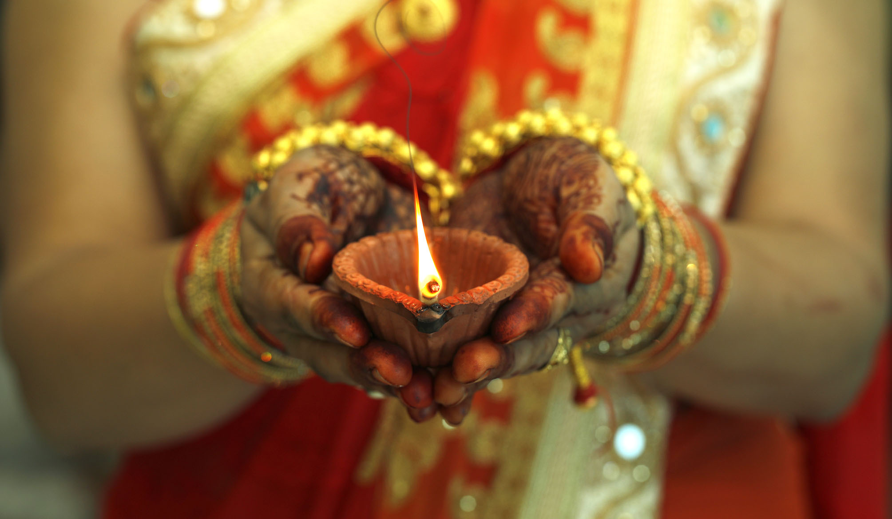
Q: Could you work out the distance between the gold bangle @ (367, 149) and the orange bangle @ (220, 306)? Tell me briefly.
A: Roughly 8.8cm.
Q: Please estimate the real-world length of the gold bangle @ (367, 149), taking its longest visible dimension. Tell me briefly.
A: Looks like 7.7cm.
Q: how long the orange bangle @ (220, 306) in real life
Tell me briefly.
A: I'd say 6.8cm.
